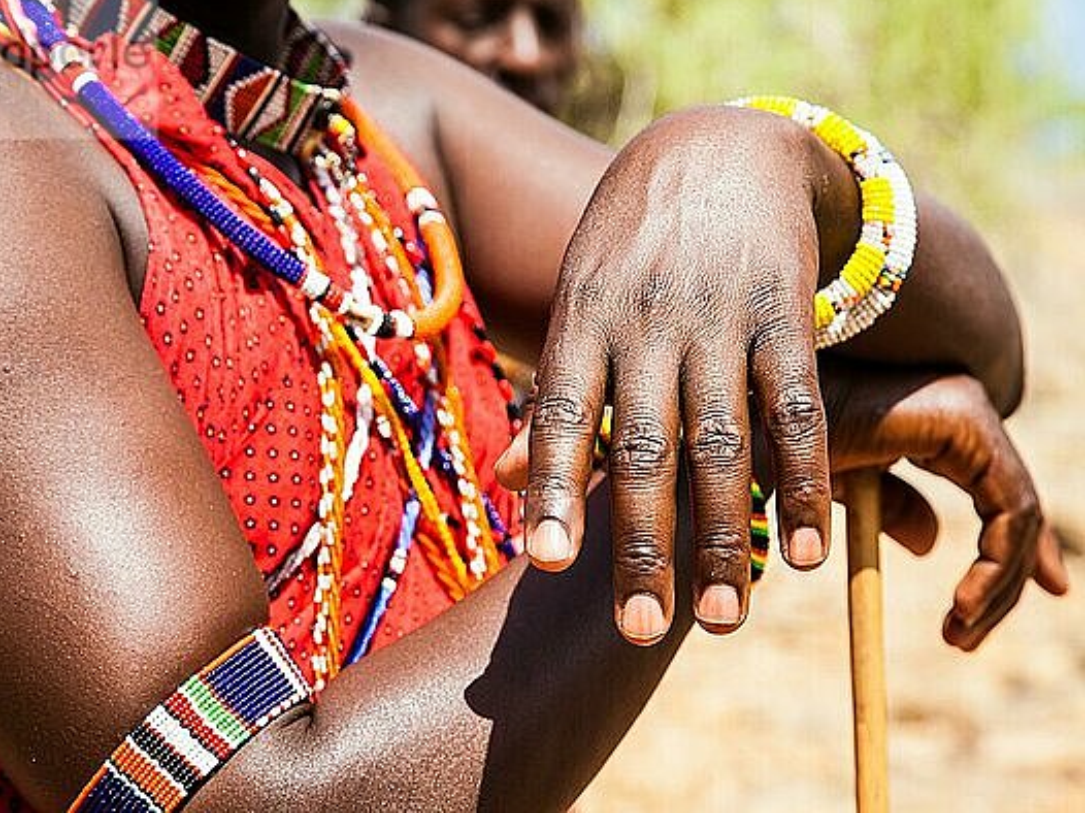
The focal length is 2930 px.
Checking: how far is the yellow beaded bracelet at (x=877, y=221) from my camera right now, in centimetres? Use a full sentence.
In camera coordinates, the yellow beaded bracelet at (x=877, y=221) has a depth of 99.2 centimetres.
